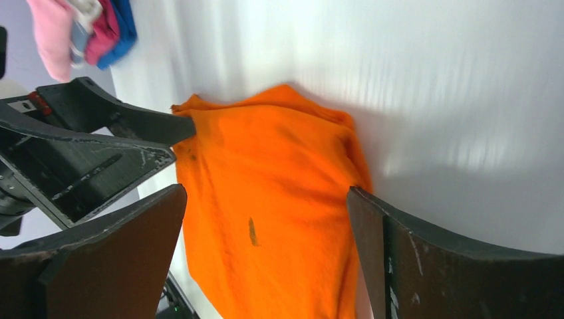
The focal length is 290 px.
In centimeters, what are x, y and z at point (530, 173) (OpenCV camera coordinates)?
(8.4, 0.5, 9.4)

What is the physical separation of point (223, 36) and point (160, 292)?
183mm

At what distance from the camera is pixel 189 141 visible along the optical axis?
0.297m

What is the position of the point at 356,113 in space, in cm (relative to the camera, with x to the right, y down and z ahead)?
(3.9, -2.2, 14.2)

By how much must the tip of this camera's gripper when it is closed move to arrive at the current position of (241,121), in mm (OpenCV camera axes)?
(-21, -45, 60)

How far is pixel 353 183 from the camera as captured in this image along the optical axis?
0.145m

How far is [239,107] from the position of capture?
21.4cm

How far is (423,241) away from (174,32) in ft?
0.989

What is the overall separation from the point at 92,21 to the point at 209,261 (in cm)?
33.6

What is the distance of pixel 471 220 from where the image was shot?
0.112 m

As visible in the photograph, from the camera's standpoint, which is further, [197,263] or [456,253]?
[197,263]

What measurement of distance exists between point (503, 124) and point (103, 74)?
75.0 centimetres

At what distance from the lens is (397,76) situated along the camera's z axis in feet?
0.400

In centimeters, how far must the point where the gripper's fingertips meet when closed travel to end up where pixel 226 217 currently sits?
12.2

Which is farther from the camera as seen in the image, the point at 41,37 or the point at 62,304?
the point at 41,37

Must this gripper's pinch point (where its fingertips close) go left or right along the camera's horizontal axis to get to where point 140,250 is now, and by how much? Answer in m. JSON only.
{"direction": "left", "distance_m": 0.044}

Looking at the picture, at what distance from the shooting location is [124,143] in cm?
19.4

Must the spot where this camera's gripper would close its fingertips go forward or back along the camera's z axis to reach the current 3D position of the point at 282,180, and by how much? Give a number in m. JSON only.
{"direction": "forward", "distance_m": 0.037}

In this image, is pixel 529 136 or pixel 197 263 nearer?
pixel 529 136

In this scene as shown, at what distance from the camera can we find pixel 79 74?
24.67 inches

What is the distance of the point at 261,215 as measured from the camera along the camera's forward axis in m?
0.212

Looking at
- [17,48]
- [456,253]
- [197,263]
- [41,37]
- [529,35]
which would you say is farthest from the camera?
[17,48]

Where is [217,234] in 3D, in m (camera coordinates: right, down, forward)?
(-0.059, 0.074, 0.273)

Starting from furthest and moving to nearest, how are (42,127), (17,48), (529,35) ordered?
(17,48), (42,127), (529,35)

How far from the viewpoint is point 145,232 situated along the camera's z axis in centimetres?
10.4

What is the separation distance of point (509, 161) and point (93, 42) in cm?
49.2

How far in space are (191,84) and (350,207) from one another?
0.695ft
